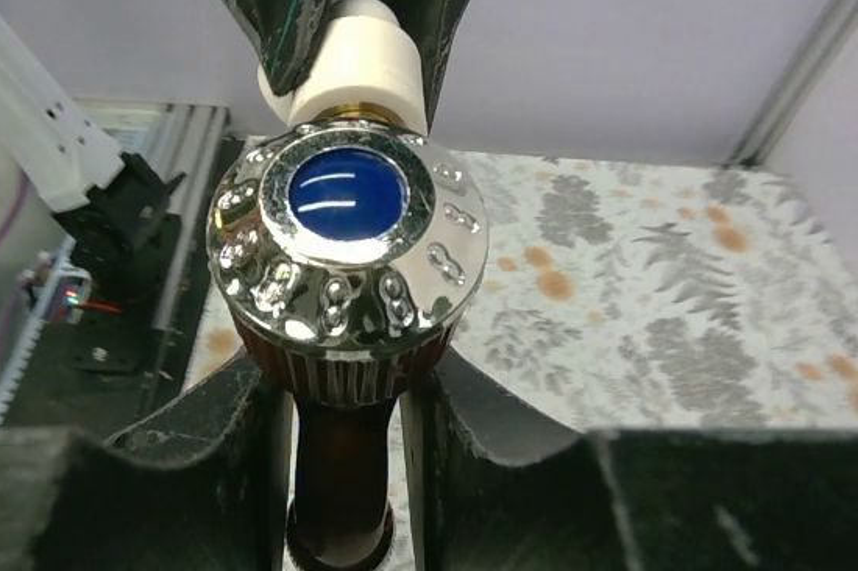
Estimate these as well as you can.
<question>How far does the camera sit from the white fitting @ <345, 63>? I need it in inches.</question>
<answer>6.2in</answer>
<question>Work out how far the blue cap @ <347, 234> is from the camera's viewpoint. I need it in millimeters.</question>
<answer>76mm</answer>
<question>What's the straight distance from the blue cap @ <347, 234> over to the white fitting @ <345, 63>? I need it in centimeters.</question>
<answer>9.3cm</answer>
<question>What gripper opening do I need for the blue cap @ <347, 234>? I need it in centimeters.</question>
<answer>1.5cm</answer>
